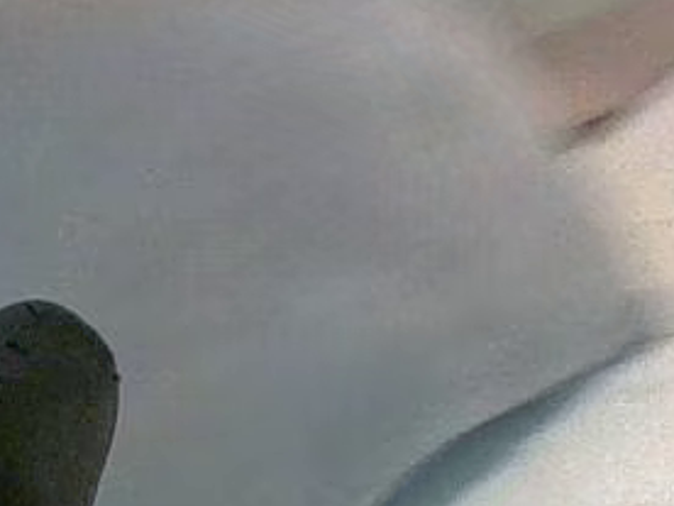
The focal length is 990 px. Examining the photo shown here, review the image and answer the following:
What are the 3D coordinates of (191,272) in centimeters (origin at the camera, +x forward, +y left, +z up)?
(28.0, 4.0, -0.6)

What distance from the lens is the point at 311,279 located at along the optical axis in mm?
301

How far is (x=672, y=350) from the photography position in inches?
16.07

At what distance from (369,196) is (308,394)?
2.64 inches

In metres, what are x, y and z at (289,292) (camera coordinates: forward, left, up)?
(0.296, 0.014, -0.012)

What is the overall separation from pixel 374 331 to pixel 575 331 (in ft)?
0.350

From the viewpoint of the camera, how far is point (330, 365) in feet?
1.000

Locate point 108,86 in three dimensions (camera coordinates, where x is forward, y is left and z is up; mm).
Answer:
(297, 67, 49)

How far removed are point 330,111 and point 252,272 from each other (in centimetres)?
6.7

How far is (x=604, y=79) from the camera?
62.5 cm

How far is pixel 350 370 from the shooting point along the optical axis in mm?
310

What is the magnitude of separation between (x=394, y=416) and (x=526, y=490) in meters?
0.062

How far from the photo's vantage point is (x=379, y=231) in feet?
1.048

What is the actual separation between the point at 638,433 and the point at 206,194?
0.618 feet

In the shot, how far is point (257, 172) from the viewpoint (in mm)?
302

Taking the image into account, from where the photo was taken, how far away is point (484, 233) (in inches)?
13.68

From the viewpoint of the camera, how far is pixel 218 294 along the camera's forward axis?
0.927 ft

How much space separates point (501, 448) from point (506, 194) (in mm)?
94
